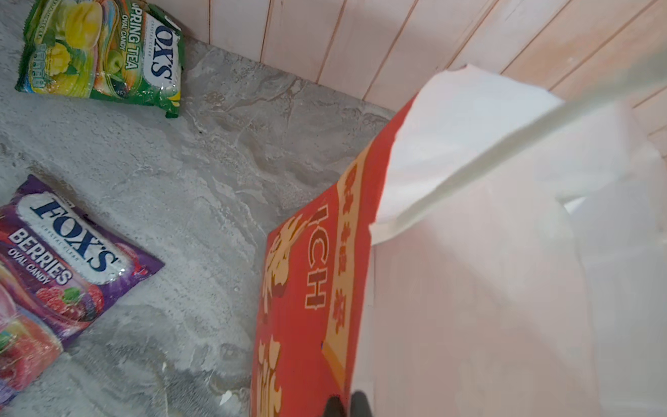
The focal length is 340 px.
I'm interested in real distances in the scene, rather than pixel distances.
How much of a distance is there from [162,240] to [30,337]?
0.119 meters

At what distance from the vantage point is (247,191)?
1.294 feet

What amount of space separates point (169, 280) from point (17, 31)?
0.988ft

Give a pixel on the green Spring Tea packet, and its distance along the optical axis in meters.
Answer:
[101, 45], 0.365 meters

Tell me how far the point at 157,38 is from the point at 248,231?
8.55 inches

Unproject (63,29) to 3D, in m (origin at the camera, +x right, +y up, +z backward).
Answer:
(-0.271, 0.169, -0.359)

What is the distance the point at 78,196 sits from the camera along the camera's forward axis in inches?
13.49

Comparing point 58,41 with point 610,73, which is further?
point 610,73

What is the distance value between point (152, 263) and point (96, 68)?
19.6cm

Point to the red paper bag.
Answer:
(311, 274)

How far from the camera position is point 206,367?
32.4cm

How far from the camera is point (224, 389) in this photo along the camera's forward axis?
32.2 centimetres

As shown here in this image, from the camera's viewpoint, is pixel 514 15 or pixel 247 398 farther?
pixel 514 15

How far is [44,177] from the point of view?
0.340m

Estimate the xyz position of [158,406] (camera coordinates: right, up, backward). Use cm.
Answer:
(-15.5, -16.5, -30.3)

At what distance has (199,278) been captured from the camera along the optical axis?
1.145ft

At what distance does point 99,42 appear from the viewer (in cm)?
36.5

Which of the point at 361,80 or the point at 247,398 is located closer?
the point at 247,398

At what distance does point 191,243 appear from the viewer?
35.8 centimetres
